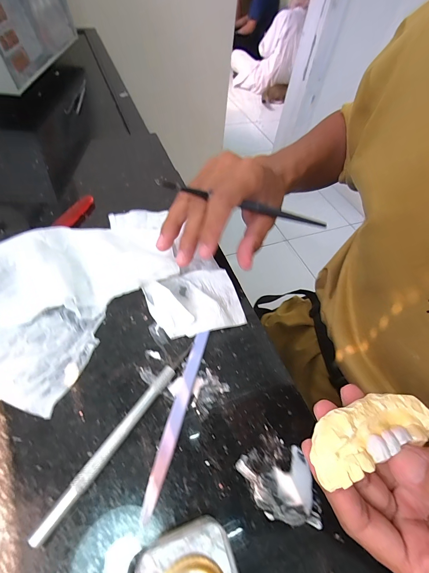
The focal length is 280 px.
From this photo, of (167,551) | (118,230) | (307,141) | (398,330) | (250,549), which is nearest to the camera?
(167,551)

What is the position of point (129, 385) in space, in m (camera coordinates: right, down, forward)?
(-0.063, 0.072, 0.206)

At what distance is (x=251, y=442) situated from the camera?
0.624ft

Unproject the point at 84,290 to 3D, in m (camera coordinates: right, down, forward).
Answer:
(-0.114, 0.003, 0.248)

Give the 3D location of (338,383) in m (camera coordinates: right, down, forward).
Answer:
(0.151, 0.119, 0.344)

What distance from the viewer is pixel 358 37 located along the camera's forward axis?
1.198 m

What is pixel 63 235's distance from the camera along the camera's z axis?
0.270 meters

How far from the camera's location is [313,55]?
115.2cm

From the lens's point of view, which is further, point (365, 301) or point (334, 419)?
point (365, 301)

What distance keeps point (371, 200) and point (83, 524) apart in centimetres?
32.3

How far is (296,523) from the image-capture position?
0.166 meters

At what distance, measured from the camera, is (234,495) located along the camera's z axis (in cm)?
17.2

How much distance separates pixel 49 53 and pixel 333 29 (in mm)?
1119

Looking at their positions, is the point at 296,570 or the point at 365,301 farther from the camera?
the point at 365,301

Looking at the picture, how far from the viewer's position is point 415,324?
0.750 ft

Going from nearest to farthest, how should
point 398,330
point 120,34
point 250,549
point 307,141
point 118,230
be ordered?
point 250,549, point 398,330, point 118,230, point 307,141, point 120,34

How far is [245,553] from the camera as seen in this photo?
15.7cm

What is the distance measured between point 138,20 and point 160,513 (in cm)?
147.4

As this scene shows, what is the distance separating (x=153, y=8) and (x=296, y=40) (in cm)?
163.3

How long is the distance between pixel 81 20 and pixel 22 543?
1.263m

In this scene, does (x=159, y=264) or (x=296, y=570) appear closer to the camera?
(x=296, y=570)

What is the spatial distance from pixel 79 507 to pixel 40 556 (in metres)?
0.025

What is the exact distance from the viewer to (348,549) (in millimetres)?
161
